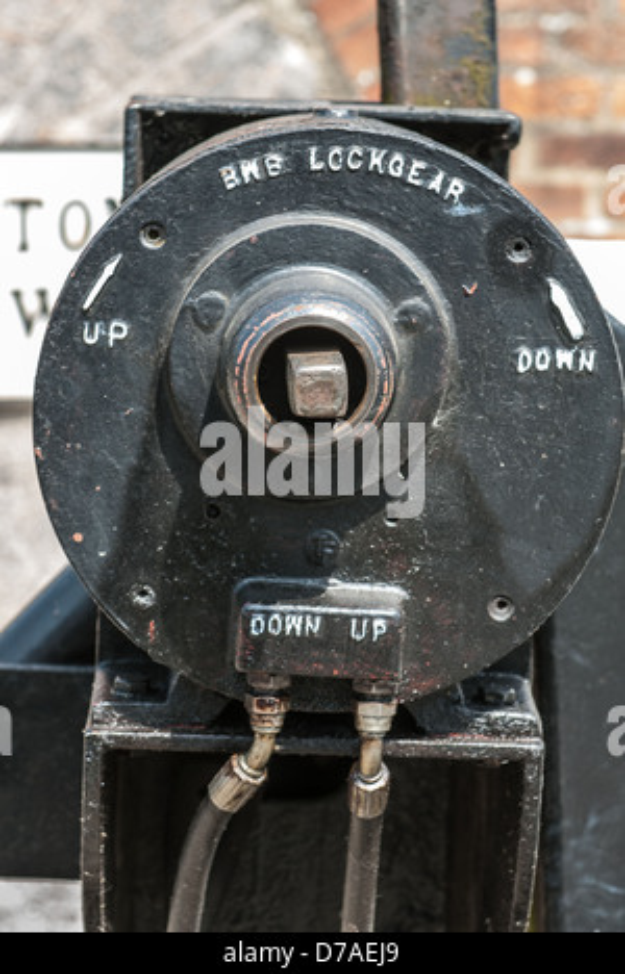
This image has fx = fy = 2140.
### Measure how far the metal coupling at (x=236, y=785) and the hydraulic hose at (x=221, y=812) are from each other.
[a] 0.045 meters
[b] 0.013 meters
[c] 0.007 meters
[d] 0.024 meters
[d]

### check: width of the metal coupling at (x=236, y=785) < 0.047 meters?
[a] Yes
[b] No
[a]

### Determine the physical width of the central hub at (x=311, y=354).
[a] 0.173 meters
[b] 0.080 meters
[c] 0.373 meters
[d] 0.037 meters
[b]

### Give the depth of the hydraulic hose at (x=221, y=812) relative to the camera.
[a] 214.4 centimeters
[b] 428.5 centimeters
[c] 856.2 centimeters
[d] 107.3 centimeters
[d]

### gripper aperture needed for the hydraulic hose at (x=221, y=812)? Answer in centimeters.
1.7 centimeters

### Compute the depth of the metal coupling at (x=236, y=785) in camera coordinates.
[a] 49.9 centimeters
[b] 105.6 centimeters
[b]

